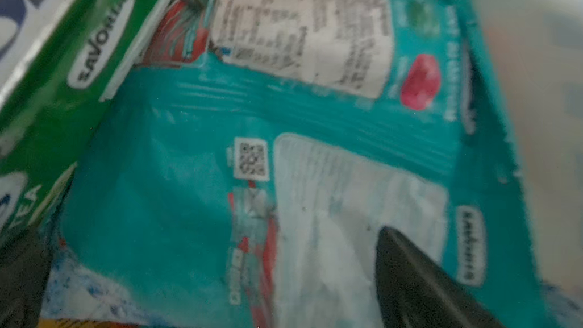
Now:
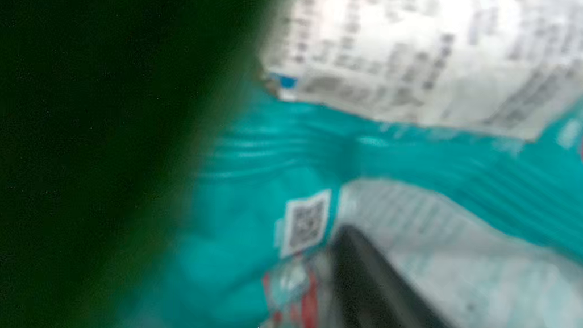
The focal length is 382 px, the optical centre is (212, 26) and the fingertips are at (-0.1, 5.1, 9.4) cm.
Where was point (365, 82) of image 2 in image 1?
[266, 51]
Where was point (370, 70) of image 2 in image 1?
[267, 44]
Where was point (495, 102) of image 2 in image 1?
[339, 65]
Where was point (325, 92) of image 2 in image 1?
[246, 58]
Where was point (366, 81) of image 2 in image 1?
[266, 50]
